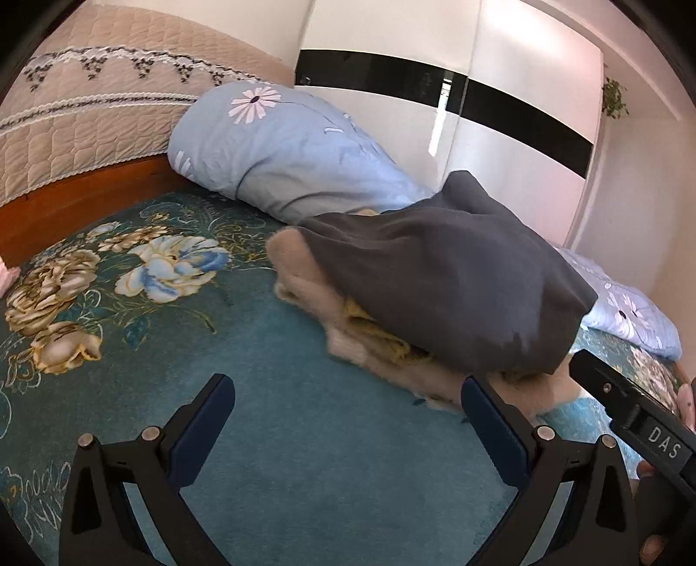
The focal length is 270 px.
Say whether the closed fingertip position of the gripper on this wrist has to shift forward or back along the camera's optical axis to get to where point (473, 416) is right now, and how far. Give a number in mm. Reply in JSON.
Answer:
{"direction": "back", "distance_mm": 38}

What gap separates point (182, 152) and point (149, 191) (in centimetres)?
14.4

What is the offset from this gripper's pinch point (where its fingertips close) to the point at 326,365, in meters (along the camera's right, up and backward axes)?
(-0.020, -0.027, -0.120)

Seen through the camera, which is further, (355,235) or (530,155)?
(530,155)

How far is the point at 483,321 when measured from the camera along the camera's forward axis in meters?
0.200

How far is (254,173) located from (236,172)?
0.052 m

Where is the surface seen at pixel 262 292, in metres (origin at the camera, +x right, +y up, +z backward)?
(-0.107, 0.010, -0.332)

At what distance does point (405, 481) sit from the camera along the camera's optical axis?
0.523 feet

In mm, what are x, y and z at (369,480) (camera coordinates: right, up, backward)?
(16, -127, -159)

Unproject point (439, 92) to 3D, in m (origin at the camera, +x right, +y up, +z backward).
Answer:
(0.542, 1.217, -1.154)

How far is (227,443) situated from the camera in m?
0.161

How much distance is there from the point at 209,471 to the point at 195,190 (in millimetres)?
769

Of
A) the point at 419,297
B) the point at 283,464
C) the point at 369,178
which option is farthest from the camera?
the point at 369,178

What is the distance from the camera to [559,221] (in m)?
1.343

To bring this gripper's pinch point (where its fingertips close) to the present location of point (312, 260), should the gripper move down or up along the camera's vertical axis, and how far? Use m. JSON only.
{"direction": "up", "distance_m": 0.077}

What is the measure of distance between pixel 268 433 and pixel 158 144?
760 millimetres

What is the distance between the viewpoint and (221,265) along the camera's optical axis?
0.370 metres

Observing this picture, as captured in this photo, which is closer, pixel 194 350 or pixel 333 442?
pixel 333 442

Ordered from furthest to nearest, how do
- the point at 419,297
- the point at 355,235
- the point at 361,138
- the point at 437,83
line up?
the point at 437,83 > the point at 361,138 > the point at 355,235 > the point at 419,297

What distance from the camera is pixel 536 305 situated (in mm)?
205

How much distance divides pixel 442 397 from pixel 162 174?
2.721ft

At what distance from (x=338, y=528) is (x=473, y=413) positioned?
11.7 centimetres

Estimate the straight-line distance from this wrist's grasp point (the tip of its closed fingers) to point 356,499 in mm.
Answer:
100

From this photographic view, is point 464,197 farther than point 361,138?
No

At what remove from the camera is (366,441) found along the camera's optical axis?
18.8 centimetres

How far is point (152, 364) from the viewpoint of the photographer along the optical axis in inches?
7.76

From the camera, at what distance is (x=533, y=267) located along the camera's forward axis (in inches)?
8.45
